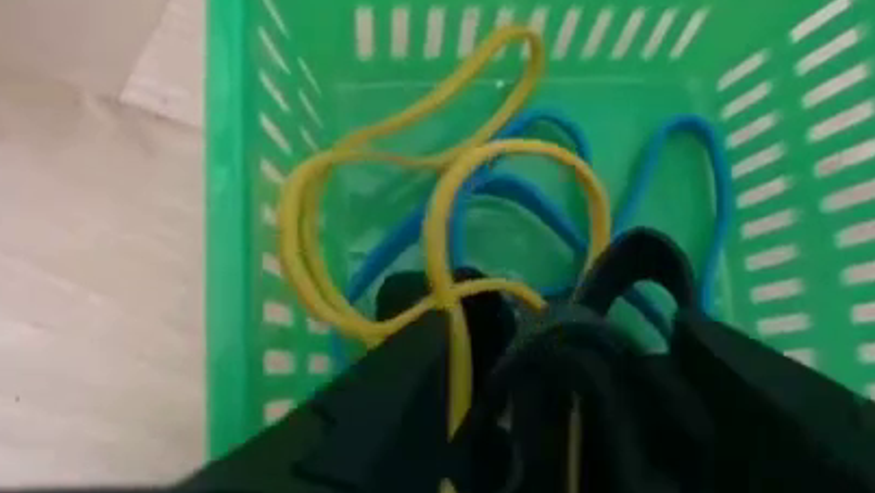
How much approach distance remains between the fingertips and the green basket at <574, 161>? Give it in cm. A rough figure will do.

4 cm

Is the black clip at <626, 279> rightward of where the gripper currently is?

yes

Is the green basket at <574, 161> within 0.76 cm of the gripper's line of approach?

no

